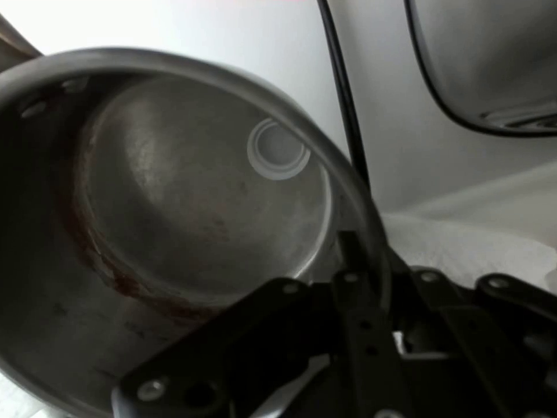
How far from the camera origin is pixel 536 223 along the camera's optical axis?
0.214 metres

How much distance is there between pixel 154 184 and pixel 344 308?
11.4cm

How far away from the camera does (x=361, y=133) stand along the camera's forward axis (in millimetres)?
237

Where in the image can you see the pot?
(188, 191)

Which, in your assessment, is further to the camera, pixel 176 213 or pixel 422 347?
pixel 176 213

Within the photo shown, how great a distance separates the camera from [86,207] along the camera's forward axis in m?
0.184

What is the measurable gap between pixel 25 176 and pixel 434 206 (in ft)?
0.633

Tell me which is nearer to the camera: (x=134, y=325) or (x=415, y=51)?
(x=134, y=325)

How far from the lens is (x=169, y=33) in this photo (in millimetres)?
267

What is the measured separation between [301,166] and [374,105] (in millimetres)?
77

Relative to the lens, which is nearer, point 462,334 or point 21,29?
point 462,334

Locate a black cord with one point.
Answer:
(345, 93)

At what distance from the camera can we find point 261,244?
0.645 ft

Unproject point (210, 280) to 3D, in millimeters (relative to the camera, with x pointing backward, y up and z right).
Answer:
(-202, -34, -32)

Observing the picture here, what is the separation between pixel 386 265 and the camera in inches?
5.44

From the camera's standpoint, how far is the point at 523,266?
212 millimetres

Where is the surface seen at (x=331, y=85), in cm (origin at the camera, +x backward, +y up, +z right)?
(-23.7, 6.9, 3.0)

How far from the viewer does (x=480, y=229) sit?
22.5 cm
